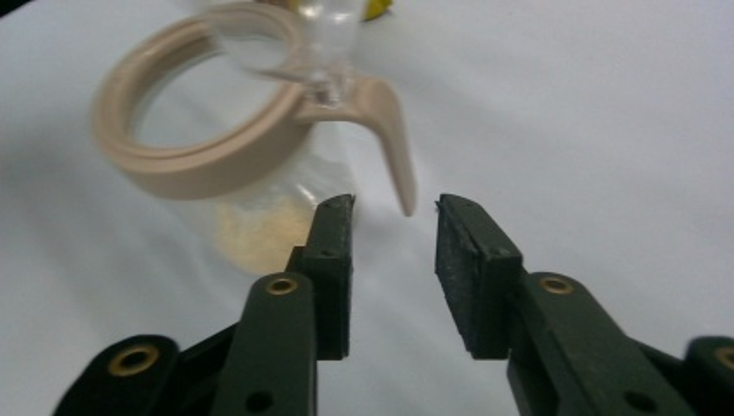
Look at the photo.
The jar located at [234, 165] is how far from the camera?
112 mm
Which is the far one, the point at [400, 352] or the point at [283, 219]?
The point at [283, 219]
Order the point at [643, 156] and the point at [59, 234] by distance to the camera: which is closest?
The point at [643, 156]
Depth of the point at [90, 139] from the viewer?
266 mm
